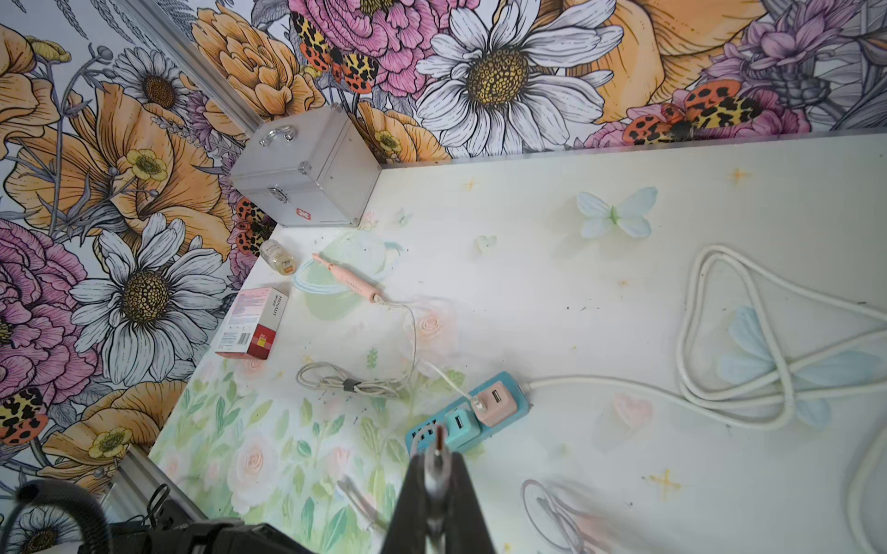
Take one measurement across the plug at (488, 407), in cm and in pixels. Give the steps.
Physical size ≈ 4.3 cm
Edge pixels: (476, 415), (511, 394)
Apparent size = √((511 − 476)² + (415 − 394)²) = 41 px
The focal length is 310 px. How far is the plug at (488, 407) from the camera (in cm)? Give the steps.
Distance from the camera = focal length × physical size / apparent size = 310 × 4.3 / 41 = 32.5 cm
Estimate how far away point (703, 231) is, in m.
0.394
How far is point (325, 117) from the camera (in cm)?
59.4
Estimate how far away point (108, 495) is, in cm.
61.0
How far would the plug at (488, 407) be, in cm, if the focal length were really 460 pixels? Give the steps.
Distance from the camera = focal length × physical size / apparent size = 460 × 4.3 / 41 = 48.2 cm
